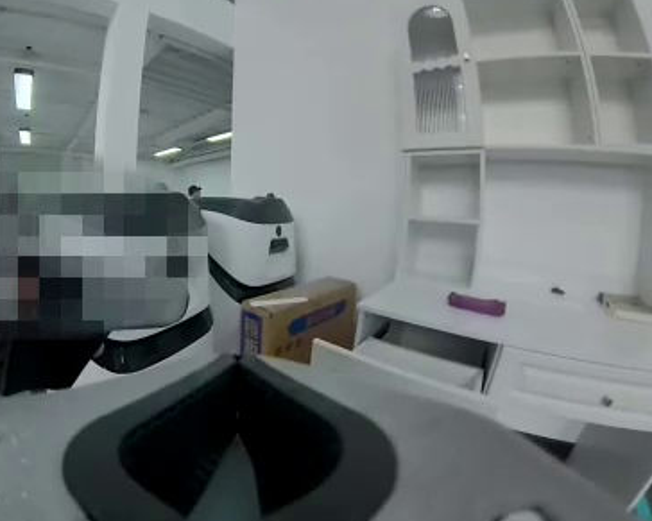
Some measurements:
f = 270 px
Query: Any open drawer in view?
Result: yes
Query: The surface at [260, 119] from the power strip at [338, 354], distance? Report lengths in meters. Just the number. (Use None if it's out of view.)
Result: None
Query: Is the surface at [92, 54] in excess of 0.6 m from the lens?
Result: yes
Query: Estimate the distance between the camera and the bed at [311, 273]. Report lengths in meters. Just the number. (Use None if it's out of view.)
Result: None
